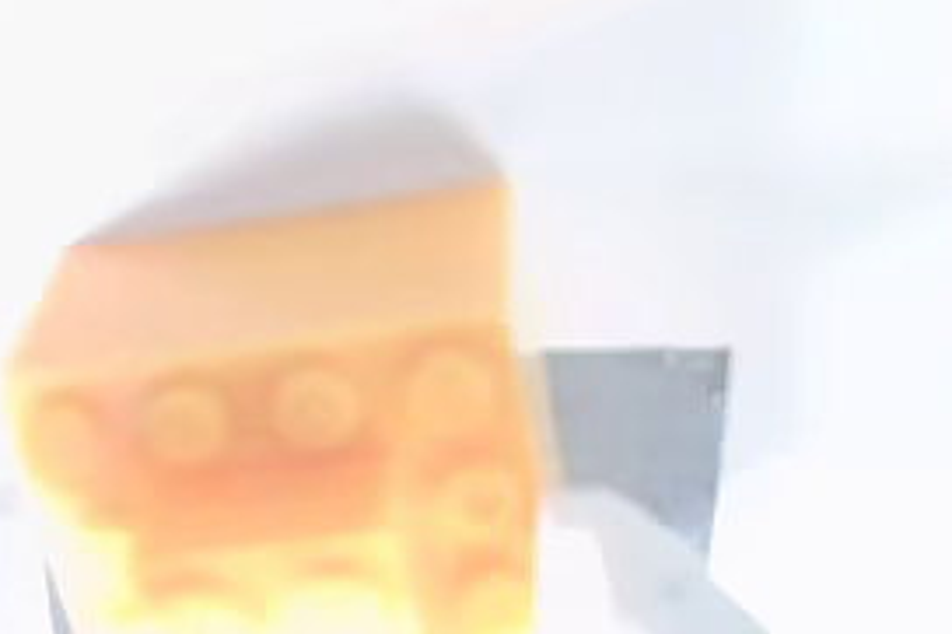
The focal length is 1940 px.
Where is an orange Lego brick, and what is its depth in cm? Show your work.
Position in the image: (271, 418)
Edges: (52, 522), (537, 453)
Span in the image = sqrt((537 - 52)**2 + (522 - 453)**2) = 490 px
Physical span ~ 2.9 cm
Depth = focal length * physical span / span in the image = 1940 * 2.9 / 490 = 11.5 cm
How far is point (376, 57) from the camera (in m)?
0.128
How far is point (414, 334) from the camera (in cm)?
11.0
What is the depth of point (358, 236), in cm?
12.6
